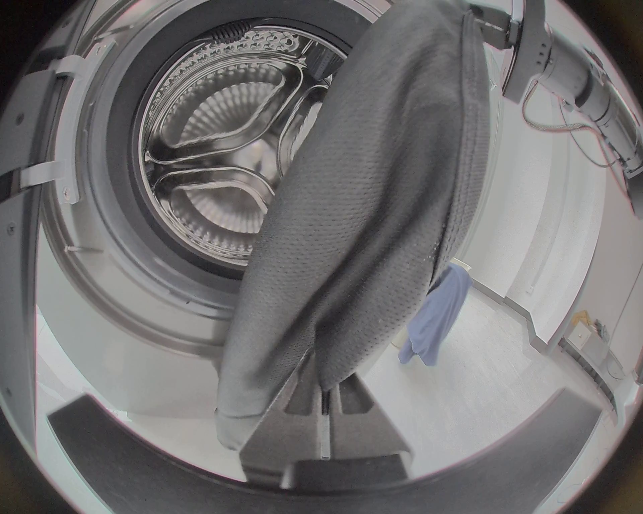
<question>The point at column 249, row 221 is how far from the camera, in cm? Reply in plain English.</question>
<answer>The distance from the camera to the point at column 249, row 221 is 39.5 cm.</answer>
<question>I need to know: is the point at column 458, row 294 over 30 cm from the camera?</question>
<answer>yes</answer>
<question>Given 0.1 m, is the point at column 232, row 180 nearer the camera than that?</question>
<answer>no</answer>
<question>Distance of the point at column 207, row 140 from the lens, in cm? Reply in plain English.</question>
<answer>The depth of the point at column 207, row 140 is 27.3 cm.</answer>
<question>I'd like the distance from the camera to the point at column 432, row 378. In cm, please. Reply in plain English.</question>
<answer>Looking through the camera, the point at column 432, row 378 is about 45.1 cm away.</answer>
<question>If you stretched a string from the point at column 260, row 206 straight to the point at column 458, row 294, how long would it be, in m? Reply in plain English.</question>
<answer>The Euclidean distance from the point at column 260, row 206 to the point at column 458, row 294 measures 0.577 m.</answer>
